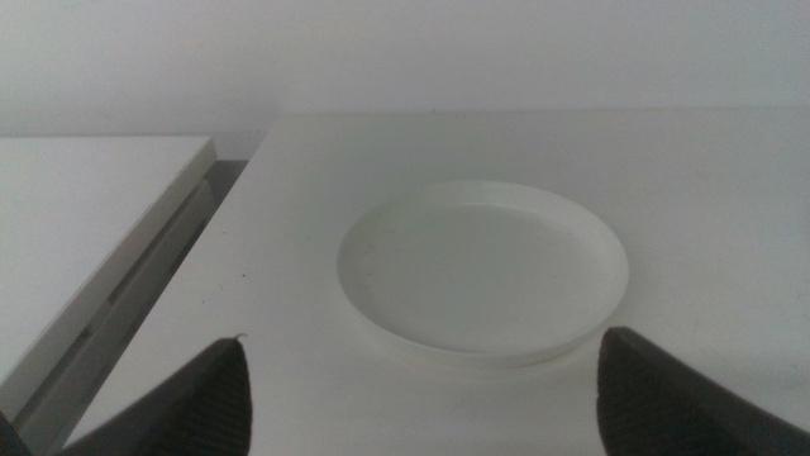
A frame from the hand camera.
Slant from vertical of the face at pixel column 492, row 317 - 90 deg
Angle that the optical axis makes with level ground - 34 deg
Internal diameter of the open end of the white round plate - 177 mm
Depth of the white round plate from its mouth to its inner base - 15 mm
